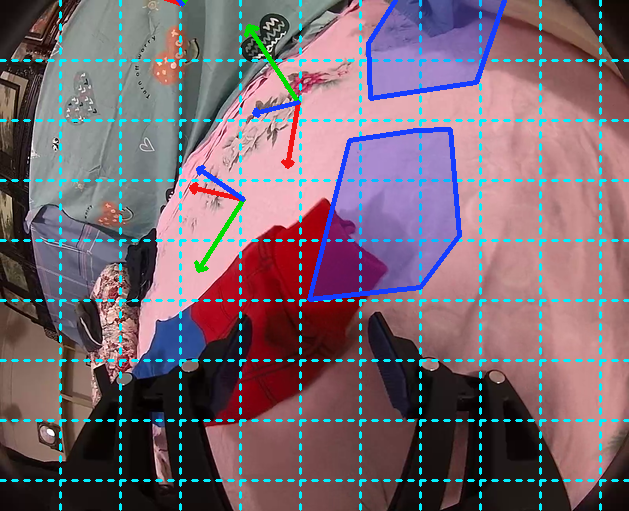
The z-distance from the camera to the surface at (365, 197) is 16.1 centimetres.
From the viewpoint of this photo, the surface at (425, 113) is 15.2 centimetres away.
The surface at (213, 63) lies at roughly 39.4 centimetres from the camera.
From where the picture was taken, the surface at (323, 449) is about 10.8 centimetres away.
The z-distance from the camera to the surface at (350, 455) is 9.7 centimetres.
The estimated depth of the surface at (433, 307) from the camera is 10.2 centimetres.
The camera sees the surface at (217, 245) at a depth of 31.5 centimetres.
